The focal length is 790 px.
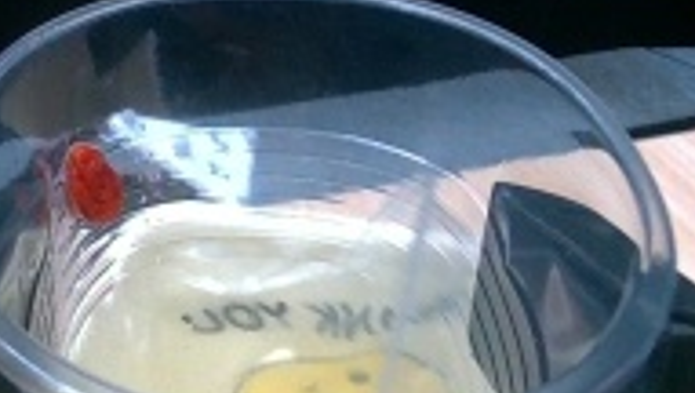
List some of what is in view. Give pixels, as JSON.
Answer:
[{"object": "clear plastic cup", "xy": [300, 263]}]

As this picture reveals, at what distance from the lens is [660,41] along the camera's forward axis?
1620 mm

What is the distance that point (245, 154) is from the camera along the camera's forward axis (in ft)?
0.45

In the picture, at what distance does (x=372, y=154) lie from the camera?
0.444ft

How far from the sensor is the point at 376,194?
13.9 centimetres

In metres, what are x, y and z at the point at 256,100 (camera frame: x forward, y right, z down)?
(0.131, -0.015, -0.016)

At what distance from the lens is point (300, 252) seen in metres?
0.15

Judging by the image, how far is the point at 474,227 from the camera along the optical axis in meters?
0.12

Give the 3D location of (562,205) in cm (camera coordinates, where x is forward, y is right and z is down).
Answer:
(9.6, 2.4, 0.1)

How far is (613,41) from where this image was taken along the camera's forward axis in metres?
1.58

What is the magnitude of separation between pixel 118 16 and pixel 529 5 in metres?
1.44

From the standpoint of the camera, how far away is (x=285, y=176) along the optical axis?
0.464 ft
